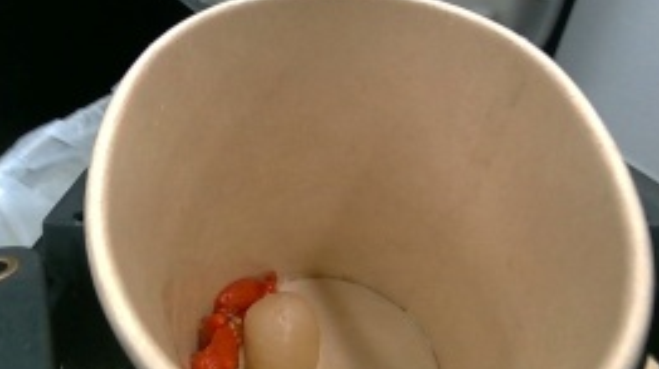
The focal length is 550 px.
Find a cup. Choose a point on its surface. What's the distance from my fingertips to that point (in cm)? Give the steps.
Where the fingertips would meet: at (325, 157), depth ~ 11.2 cm
Cup: at (348, 139), depth ~ 13.3 cm
Ahead = object depth - fingertip depth = 13.3 - 11.2 = 2.1 cm
Right of the fingertips ~ 0.7 cm
Down from the fingertips ~ -0.3 cm
Total distance = sqrt(ahead**2 + right**2 + down**2) = sqrt(2.1**2 + 0.7**2 + (-0.3)**2) = 2.2 cm
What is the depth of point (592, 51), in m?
1.534
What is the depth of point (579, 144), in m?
0.081
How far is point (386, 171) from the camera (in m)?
0.135
